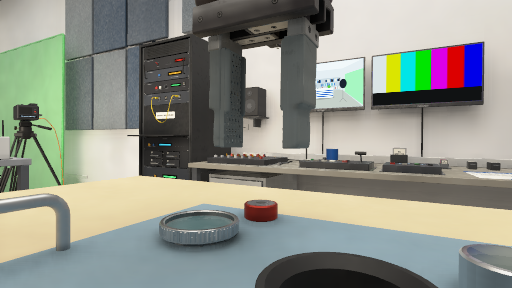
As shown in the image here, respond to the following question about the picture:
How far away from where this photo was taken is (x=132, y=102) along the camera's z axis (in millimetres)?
3123

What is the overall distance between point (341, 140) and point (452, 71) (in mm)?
785

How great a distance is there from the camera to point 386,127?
76.89 inches

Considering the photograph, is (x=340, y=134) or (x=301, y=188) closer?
(x=340, y=134)

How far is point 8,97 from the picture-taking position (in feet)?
13.495

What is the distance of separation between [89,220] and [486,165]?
1991 millimetres

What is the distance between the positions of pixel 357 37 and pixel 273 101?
779 mm

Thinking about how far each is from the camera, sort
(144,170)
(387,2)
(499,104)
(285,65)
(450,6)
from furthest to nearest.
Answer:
(144,170) > (387,2) > (450,6) > (499,104) > (285,65)

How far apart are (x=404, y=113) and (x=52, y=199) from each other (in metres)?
2.066

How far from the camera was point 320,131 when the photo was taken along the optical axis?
217.3 cm

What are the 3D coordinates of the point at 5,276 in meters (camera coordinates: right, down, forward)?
(-0.130, 0.069, 0.148)

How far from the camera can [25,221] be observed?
290mm

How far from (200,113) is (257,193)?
1781 mm

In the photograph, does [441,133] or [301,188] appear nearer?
[441,133]

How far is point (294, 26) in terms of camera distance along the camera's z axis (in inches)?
7.26

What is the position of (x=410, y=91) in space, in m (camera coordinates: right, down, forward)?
(0.973, -0.331, 1.798)

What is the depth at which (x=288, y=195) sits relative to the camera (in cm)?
43.8

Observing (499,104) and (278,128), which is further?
(278,128)

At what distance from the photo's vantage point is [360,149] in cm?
203.5

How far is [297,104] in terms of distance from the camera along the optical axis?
0.607ft

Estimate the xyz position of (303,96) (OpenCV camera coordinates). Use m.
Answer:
(0.031, -0.031, 0.184)

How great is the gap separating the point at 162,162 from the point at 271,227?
212.8 cm

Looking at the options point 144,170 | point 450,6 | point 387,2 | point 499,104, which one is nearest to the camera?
point 499,104
